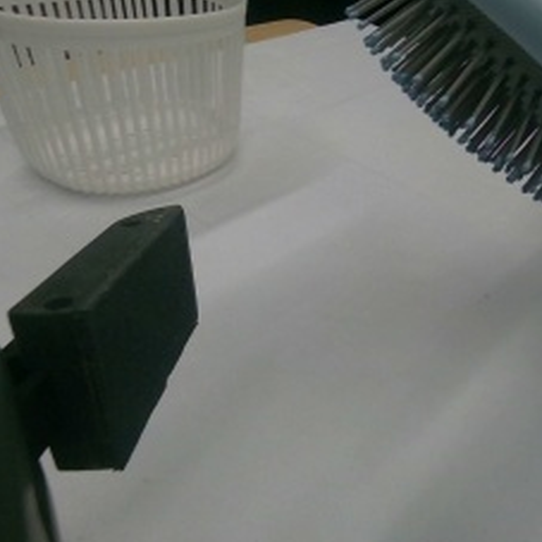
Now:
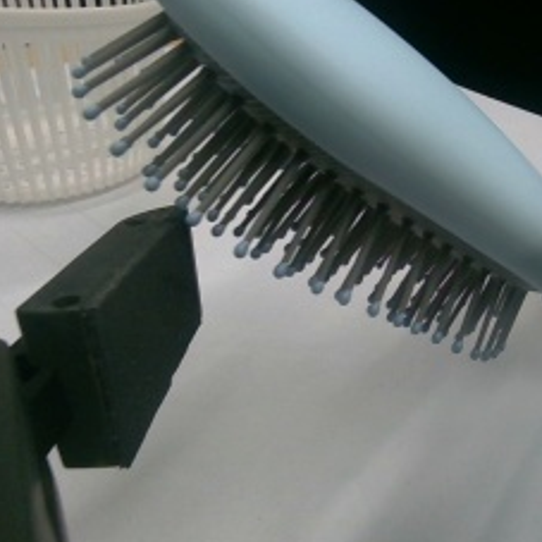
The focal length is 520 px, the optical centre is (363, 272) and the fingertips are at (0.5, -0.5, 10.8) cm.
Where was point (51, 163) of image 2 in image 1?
[147, 156]
